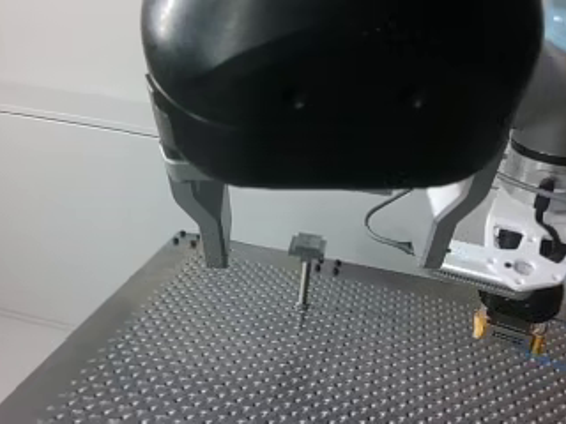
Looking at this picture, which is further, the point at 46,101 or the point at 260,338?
the point at 46,101

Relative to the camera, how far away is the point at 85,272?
1.614 m

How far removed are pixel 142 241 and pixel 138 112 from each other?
360 mm

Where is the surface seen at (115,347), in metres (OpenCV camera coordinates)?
(-0.196, 0.159, 0.629)

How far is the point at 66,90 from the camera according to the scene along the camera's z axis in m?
1.663

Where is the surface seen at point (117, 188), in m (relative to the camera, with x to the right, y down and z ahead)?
(-0.449, -0.065, 1.463)

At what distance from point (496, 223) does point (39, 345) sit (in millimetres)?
1598

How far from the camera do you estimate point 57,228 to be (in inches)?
61.83

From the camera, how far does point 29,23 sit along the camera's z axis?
5.260 ft

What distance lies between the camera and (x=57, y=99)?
5.099 ft

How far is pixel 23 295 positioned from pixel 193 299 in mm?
1220

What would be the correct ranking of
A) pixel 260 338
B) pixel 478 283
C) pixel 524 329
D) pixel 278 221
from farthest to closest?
pixel 278 221
pixel 260 338
pixel 524 329
pixel 478 283

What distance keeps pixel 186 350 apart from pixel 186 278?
17.0 centimetres

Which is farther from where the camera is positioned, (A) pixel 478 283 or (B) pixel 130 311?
(B) pixel 130 311

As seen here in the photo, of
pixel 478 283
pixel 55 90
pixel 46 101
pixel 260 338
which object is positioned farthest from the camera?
pixel 55 90

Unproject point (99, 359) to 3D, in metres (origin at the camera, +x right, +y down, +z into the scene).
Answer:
(-0.207, 0.168, 0.606)

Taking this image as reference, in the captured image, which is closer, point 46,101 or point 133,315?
point 133,315

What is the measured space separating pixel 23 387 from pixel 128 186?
944mm

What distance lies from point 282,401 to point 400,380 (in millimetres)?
148

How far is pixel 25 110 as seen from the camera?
1.451 meters

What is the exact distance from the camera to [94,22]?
1.555 metres

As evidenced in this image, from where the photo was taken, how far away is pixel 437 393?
60.9cm

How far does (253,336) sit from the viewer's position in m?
0.674
